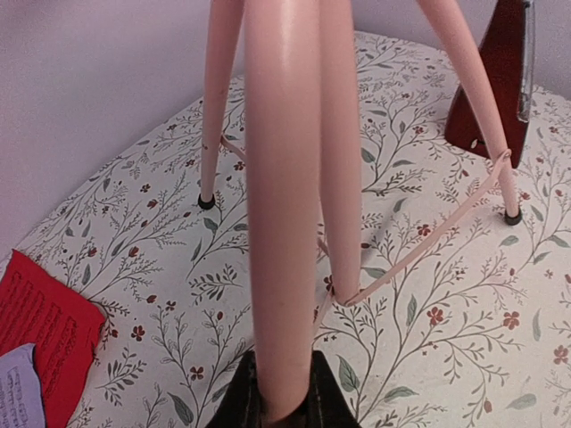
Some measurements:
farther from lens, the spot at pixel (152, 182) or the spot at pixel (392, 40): the spot at pixel (392, 40)
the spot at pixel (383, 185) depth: 323 mm
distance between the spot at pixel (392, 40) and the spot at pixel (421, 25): 83 mm
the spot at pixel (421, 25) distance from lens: 548 mm
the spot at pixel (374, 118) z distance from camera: 401 mm
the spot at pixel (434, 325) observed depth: 218 mm
